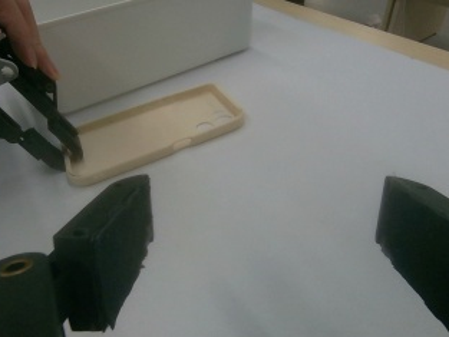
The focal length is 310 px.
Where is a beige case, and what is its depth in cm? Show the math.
Location: (144, 132)
Edges: (67, 162), (229, 102)
Apparent size = √((229 - 67)² + (162 - 102)²) = 173 px
Real size ≈ 16.5 cm
Depth = focal length · real size / apparent size = 310 · 16.5 / 173 = 29.6 cm
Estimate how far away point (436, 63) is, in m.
0.409
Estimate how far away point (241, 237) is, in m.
0.215
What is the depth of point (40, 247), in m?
0.220
